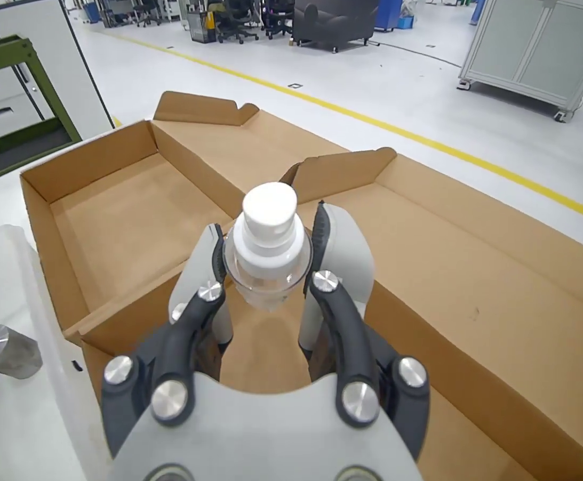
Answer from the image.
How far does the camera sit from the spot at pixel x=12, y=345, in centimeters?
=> 20.7 cm
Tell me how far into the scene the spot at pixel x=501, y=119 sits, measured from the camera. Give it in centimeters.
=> 196.5 cm
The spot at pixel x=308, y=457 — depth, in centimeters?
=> 5.1 cm
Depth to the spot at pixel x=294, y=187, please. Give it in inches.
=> 10.8 in
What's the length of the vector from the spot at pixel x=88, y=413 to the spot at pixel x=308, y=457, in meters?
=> 0.172 m
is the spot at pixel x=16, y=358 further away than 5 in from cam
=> Yes
